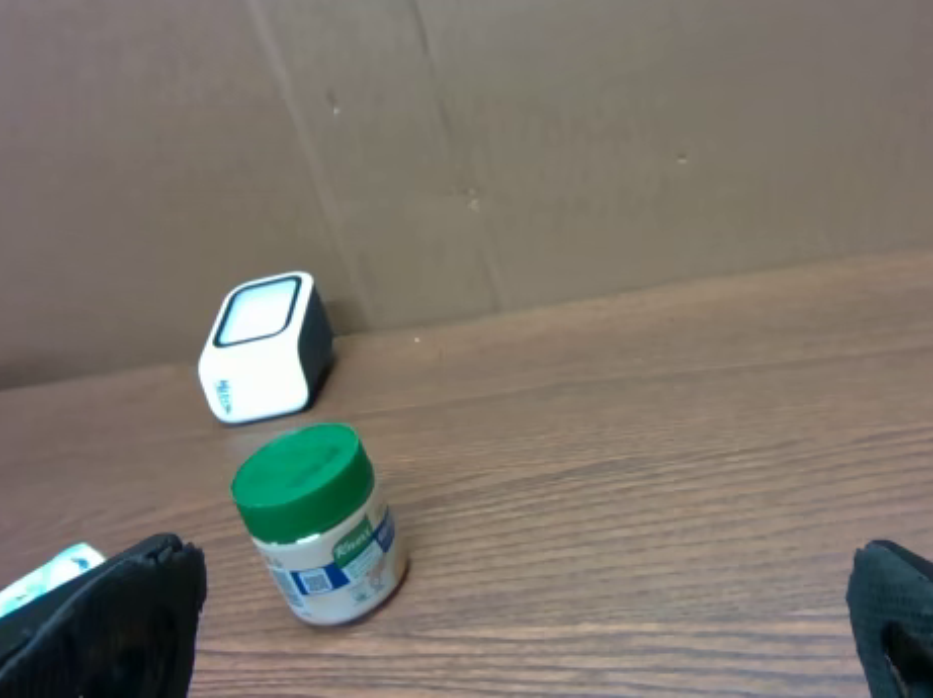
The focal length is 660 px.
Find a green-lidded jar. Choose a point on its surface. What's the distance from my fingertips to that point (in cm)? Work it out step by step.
Where the fingertips would meet: at (537, 572), depth ≈ 9.5 cm
Green-lidded jar: at (304, 488), depth ≈ 30.5 cm
Forward = object depth - fingertip depth = 30.5 - 9.5 = 21.0 cm
Right of the fingertips ≈ -10.9 cm
Down from the fingertips ≈ 3.9 cm
Total distance = √(forward² + right² + down²) = √(21.0² + (-10.9)² + 3.9²) = 24.0 cm
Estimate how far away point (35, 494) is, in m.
0.540
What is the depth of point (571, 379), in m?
0.507
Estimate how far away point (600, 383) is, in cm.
49.1
